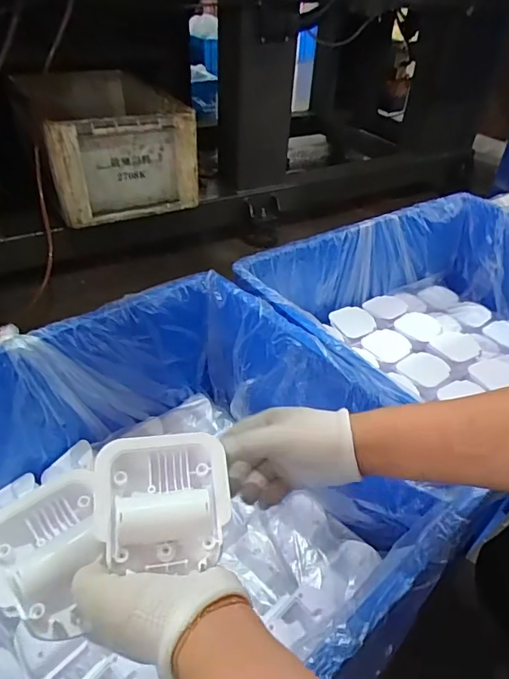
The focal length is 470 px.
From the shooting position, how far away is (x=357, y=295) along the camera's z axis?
1.056 meters

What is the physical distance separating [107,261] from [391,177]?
116.3 cm

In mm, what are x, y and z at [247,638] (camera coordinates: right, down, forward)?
(-4, 171, 263)

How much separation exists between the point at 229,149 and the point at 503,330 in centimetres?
147.1

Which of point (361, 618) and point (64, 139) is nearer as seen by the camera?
point (361, 618)

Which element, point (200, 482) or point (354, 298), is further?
point (354, 298)

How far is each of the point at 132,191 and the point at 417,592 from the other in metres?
1.142

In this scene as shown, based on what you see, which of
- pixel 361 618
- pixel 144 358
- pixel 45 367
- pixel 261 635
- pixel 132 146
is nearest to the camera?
pixel 261 635

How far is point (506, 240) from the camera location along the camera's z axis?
105.9 centimetres

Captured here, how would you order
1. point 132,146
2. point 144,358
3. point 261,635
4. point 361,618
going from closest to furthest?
1. point 261,635
2. point 361,618
3. point 144,358
4. point 132,146

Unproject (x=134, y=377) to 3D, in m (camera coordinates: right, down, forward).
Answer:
(-0.190, 0.060, 0.744)

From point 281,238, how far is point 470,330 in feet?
2.605

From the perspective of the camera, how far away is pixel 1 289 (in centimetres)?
122.7

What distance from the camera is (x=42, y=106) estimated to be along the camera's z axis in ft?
4.469

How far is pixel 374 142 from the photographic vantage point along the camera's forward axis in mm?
2334

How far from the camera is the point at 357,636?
364 millimetres

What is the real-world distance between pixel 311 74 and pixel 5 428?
208.9cm

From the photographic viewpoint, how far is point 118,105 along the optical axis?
154.3 cm

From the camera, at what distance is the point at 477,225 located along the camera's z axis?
111.4cm

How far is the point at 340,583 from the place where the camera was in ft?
2.020

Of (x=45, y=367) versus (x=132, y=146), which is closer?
(x=45, y=367)

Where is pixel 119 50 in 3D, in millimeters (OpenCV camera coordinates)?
(-343, -735, 1223)

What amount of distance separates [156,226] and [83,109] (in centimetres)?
50.3
